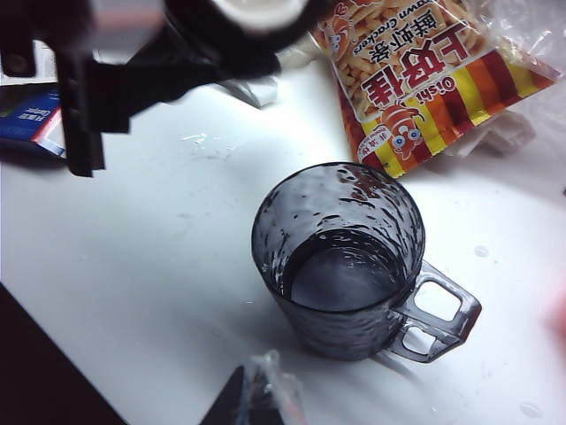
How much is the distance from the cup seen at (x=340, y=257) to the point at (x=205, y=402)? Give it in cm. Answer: 12.2cm
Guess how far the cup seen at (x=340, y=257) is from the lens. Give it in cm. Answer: 26.8cm
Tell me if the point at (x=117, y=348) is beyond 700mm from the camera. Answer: No
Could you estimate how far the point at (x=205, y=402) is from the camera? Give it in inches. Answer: 9.6in
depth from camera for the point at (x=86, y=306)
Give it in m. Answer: 0.289m
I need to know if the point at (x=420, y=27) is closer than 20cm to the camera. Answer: No
